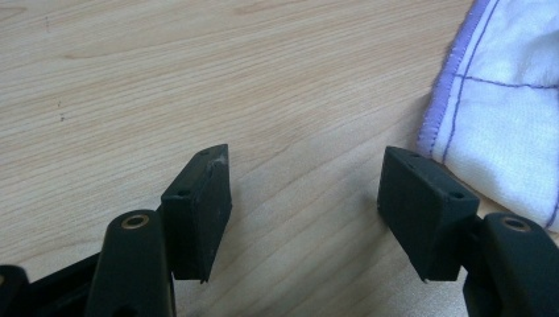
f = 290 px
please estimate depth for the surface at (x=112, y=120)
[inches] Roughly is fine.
5 in.
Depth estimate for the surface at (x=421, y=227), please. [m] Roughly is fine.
0.07 m.
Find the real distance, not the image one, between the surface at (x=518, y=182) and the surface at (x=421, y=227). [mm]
57 mm.
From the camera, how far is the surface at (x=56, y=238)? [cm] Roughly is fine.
10 cm.
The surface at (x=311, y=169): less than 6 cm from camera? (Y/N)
N.
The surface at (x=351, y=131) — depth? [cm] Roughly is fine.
12 cm.
